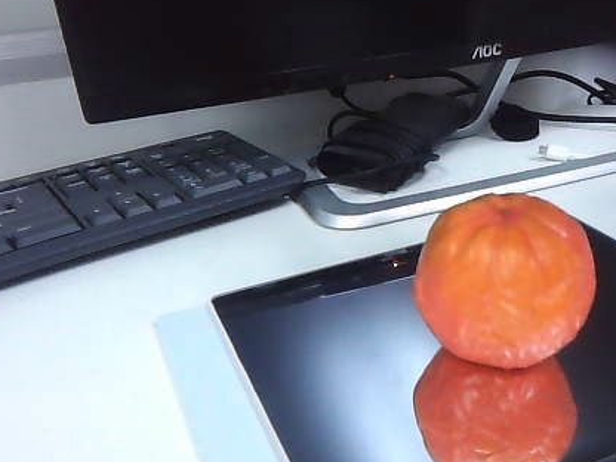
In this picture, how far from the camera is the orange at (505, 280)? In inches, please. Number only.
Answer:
10.0
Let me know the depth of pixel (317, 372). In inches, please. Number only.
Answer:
11.9
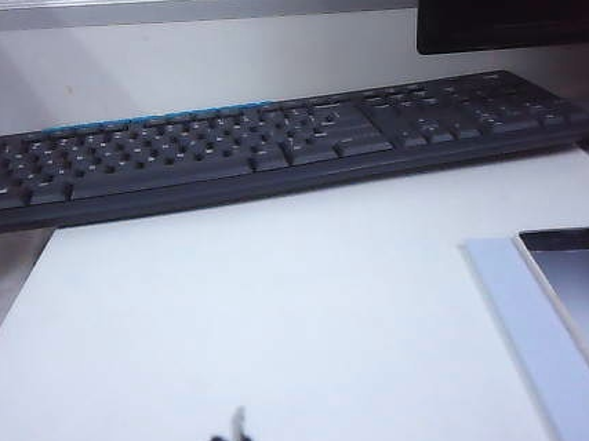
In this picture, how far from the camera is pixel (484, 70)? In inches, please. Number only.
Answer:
22.2
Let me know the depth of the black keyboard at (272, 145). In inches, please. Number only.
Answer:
16.6
